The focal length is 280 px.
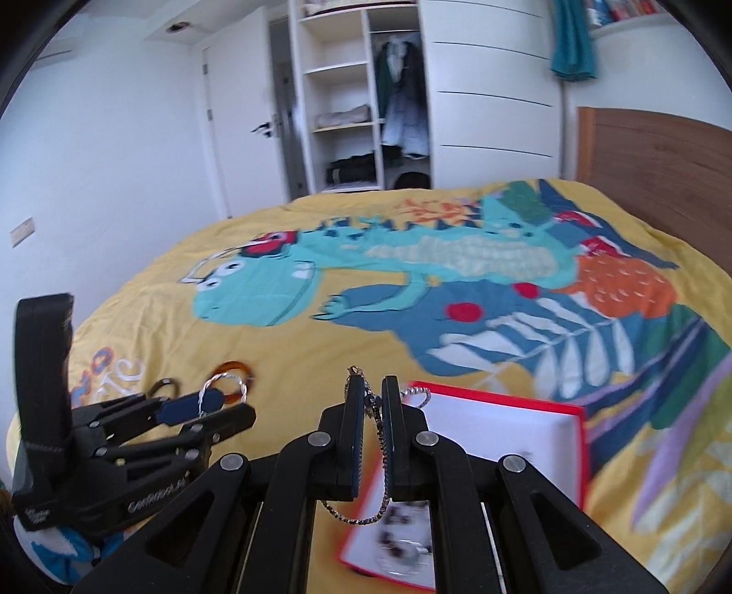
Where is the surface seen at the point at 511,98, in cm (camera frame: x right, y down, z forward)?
(71.3, -109.7, 100.4)

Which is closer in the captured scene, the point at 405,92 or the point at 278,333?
the point at 278,333

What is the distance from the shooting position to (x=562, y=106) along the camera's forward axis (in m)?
0.959

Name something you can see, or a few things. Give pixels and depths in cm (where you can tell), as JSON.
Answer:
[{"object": "open wardrobe", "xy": [361, 105], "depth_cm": 141.0}, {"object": "thin chain", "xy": [380, 434]}]

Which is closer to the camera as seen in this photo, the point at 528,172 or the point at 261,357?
the point at 261,357

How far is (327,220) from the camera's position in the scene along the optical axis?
86.2 cm

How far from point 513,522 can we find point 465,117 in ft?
5.082

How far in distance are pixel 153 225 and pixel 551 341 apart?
2.259 m

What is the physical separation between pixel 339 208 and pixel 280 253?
1.198 ft

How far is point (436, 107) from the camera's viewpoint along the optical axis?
110.8 centimetres

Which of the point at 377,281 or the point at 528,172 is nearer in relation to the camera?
the point at 377,281

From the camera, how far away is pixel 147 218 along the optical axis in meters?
1.429

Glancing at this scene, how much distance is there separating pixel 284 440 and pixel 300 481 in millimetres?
272

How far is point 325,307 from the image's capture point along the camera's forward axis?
494 millimetres

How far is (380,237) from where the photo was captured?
2.375 feet

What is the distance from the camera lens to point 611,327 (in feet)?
1.116

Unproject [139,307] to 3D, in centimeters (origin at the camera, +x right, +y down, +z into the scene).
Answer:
(-63.5, -1.4, 57.7)

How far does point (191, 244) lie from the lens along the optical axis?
94.5 centimetres
